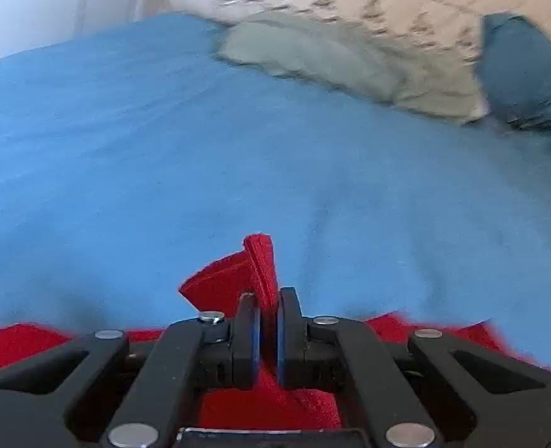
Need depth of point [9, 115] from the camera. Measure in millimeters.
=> From the viewpoint of this photo, point [9, 115] is 489mm away.
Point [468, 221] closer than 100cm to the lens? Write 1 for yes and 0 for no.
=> 1
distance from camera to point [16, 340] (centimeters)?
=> Looking through the camera, point [16, 340] is about 24.3cm away.
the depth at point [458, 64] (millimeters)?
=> The camera is separated from point [458, 64] by 1073mm.
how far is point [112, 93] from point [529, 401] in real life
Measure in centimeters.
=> The distance from point [529, 401] to point [112, 93] is 68.0cm.
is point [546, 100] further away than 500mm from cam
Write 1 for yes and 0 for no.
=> 1
